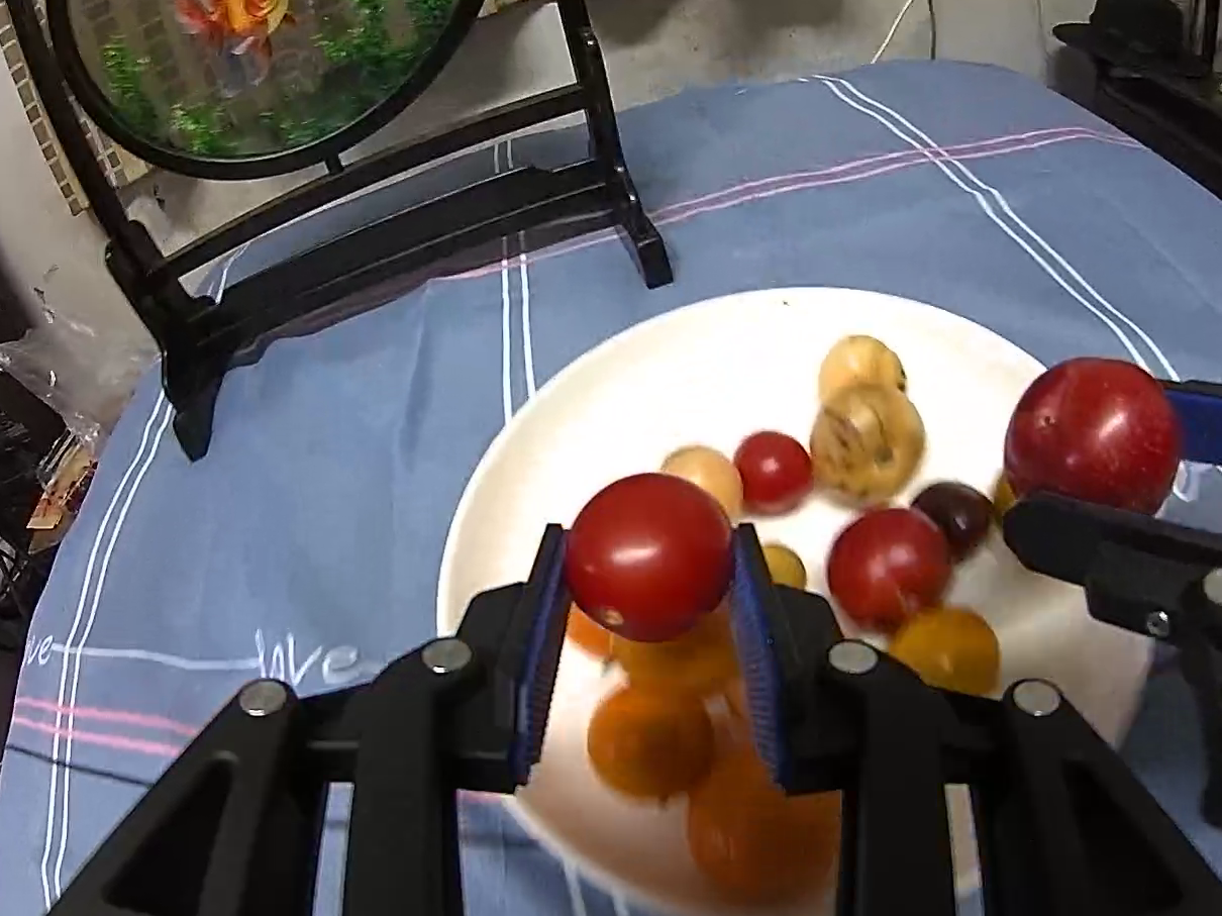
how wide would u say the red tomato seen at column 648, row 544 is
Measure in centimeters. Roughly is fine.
3 centimeters.
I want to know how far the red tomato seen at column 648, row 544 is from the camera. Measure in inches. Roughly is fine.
4 inches.
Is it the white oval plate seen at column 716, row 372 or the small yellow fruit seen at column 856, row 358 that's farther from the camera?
The white oval plate.
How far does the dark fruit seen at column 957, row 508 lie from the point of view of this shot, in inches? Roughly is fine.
8 inches.
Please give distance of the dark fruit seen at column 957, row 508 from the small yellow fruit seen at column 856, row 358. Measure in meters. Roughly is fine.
0.07 meters.
